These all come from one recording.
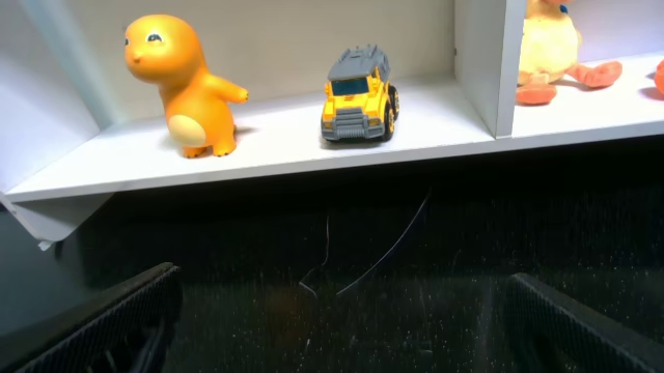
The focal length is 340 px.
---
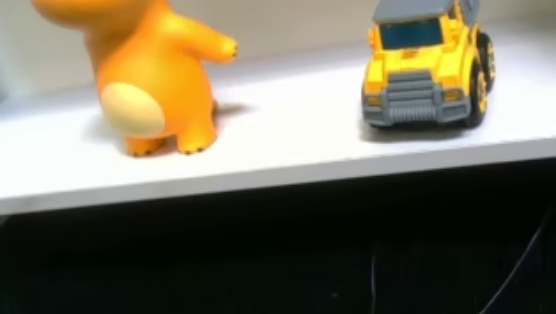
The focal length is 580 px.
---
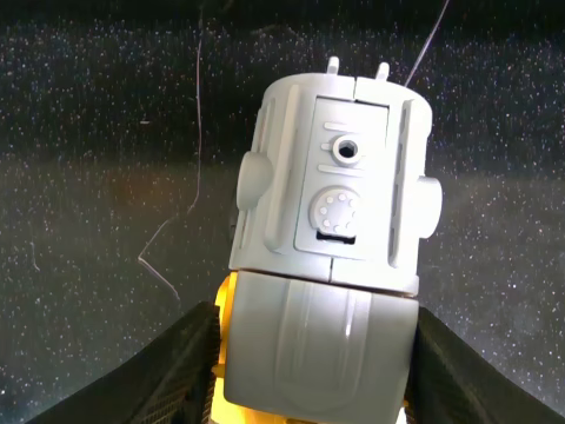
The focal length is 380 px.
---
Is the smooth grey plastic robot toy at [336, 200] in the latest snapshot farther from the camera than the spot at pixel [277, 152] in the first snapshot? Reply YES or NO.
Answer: NO.
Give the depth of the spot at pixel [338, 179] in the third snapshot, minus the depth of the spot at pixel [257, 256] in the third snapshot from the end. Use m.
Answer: -0.26 meters.
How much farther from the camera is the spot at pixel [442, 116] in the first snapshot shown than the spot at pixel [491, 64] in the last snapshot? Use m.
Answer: 0.16 meters.
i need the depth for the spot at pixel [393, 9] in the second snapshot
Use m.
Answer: Roughly 0.29 meters.
